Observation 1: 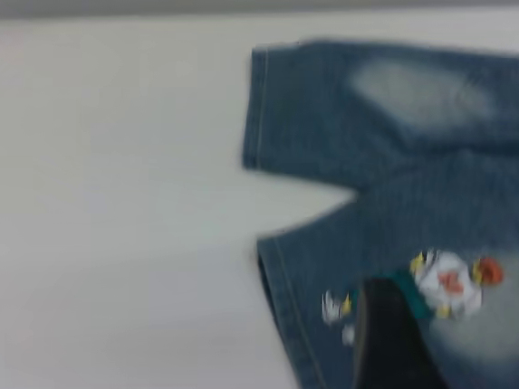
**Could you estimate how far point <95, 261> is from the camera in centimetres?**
48.7

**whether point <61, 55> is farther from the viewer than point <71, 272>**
yes

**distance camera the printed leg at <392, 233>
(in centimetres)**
51.1

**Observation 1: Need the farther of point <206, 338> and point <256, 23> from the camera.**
point <256, 23>

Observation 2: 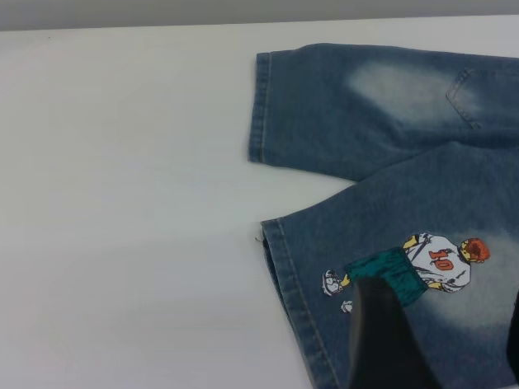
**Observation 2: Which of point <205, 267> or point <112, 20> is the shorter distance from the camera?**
point <205, 267>

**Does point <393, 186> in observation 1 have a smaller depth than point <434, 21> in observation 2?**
yes

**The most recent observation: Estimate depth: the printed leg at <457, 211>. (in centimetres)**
51.1

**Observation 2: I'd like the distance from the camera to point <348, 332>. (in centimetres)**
42.2

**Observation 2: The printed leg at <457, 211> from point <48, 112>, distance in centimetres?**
45.9

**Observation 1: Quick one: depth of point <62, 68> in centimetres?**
63.6

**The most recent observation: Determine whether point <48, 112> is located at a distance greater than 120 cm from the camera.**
no

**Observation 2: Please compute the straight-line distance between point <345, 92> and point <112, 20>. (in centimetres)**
34.3

